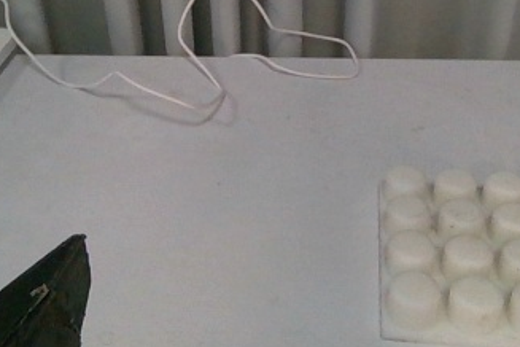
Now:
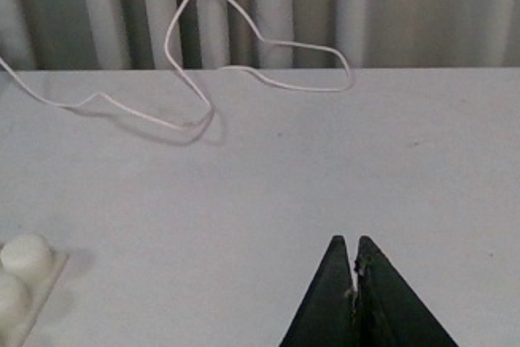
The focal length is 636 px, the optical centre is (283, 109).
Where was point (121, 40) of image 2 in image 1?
[135, 26]
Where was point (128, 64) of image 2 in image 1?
[141, 50]
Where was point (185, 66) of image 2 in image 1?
[197, 51]
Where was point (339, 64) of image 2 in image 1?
[347, 54]
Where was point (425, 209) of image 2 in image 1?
[428, 187]
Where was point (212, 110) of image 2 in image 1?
[223, 93]
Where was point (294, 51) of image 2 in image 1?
[304, 40]
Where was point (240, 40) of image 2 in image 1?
[251, 29]
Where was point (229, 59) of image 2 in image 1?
[240, 47]
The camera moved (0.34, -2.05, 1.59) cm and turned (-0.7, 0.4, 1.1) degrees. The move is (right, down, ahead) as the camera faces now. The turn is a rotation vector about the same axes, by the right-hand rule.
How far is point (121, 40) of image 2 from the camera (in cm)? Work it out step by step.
In image 1: (135, 26)
Lens distortion: small
With the camera's turn undone = (135, 26) rotated by (0.7, -0.4, -1.1) degrees = (128, 21)
Parallax in y = 21 - 40 = -19 px
Pixels from centre = 21 - 109 = -88 px
Depth = (focal length × move down - pixels from centre × move ahead) / parallax = (636 × (-2.05) - (-88) × 1.59) / (-19) = (-1303.8 - (-139.92)) / (-19) = -1163.88 / (-19) = 61.3 cm
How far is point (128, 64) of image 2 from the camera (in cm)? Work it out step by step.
In image 1: (141, 50)
Lens distortion: small
With the camera's turn undone = (141, 50) rotated by (0.7, -0.4, -1.1) degrees = (135, 45)
Parallax in y = 45 - 64 = -19 px
Pixels from centre = 45 - 109 = -64 px
Depth = (focal length × move down - pixels from centre × move ahead) / parallax = (636 × (-2.05) - (-64) × 1.59) / (-19) = (-1303.8 - (-101.76)) / (-19) = -1202.04 / (-19) = 63.3 cm
